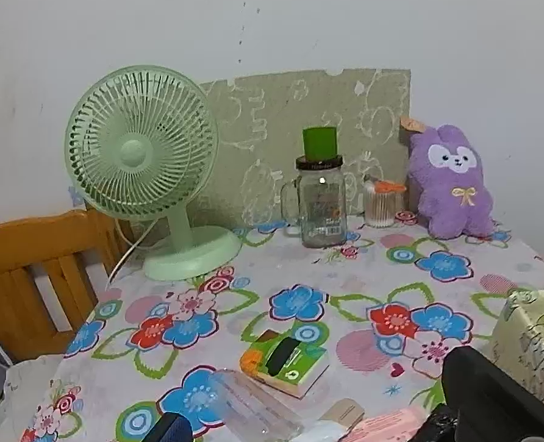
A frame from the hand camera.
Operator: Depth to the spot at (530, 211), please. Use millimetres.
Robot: 707
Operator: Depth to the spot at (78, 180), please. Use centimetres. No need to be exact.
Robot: 48
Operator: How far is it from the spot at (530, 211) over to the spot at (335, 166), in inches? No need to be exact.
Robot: 20
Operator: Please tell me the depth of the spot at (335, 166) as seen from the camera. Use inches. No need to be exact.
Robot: 22
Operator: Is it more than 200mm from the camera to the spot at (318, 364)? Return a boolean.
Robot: True
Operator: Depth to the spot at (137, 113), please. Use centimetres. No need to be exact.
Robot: 44
